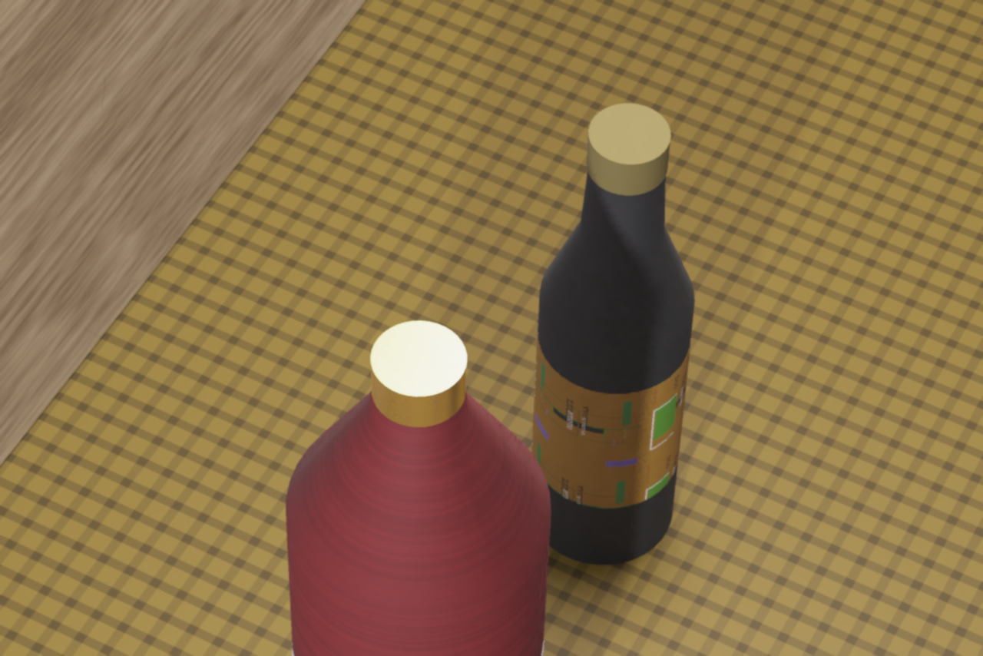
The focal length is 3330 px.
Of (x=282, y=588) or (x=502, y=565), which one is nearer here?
(x=502, y=565)

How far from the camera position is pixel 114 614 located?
1353 mm

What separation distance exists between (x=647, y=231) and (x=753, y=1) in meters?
0.37

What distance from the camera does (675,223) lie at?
4.889ft

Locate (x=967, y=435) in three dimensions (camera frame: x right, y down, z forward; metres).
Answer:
(0.203, 0.046, 1.418)

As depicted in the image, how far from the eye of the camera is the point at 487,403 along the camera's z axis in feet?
4.67

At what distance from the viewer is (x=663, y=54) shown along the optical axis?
61.24 inches

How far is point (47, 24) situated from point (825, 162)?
1.15m

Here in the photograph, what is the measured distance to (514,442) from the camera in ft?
3.60

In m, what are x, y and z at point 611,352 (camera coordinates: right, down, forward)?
(0.046, 0.009, 1.264)

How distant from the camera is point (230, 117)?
2.49 metres

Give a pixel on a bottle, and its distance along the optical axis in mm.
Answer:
(614, 351), 1264 mm

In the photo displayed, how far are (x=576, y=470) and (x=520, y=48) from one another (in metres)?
0.30

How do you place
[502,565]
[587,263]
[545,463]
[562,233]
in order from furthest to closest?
[562,233] → [545,463] → [587,263] → [502,565]

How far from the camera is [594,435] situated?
1.30 metres

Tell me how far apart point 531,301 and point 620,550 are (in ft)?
0.47

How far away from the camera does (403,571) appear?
1.07m

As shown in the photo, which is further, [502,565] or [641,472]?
[641,472]
